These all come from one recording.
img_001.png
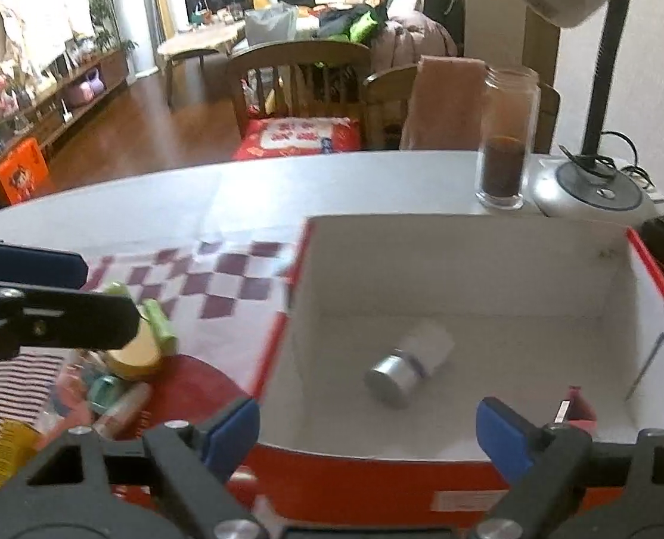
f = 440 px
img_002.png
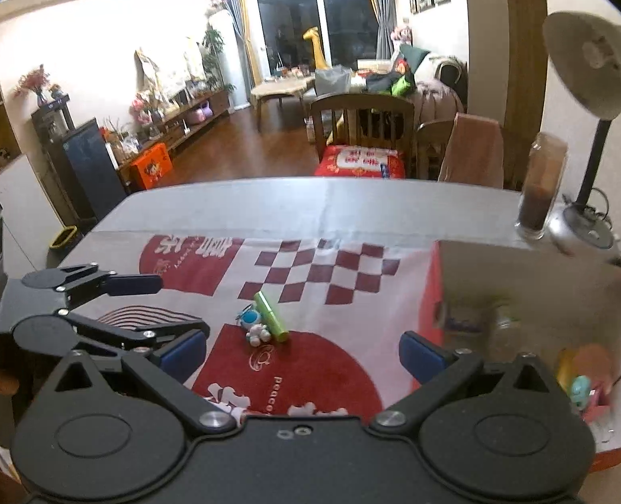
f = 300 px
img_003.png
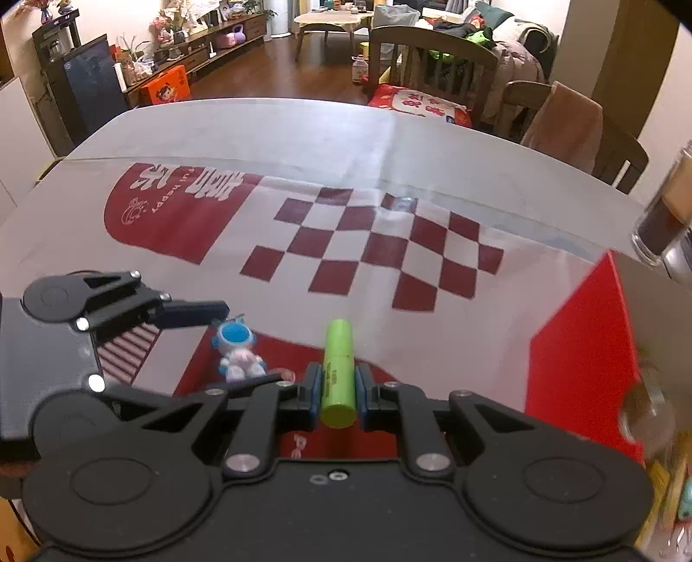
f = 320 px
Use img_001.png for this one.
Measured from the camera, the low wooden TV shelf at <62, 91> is 3002 mm away.
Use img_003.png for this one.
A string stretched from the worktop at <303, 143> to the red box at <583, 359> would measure 363 mm.
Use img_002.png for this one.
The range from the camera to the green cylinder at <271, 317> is 345 mm.
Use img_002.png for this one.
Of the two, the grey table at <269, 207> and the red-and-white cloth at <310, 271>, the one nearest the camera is the red-and-white cloth.
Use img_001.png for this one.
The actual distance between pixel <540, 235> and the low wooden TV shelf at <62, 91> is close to 3900 mm.
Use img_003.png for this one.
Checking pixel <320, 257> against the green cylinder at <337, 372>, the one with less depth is the green cylinder at <337, 372>.
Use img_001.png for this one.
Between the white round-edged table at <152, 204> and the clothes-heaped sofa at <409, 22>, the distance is 1581 mm.
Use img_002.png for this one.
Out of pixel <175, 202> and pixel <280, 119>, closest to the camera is pixel <175, 202>.
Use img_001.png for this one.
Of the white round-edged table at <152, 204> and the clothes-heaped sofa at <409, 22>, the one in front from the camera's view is the white round-edged table.
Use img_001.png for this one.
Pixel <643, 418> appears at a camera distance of 265 mm.
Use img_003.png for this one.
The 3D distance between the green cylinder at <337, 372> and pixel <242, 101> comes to 494 mm.
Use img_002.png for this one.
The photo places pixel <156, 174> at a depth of 2576 mm.
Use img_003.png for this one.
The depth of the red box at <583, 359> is 139 mm.
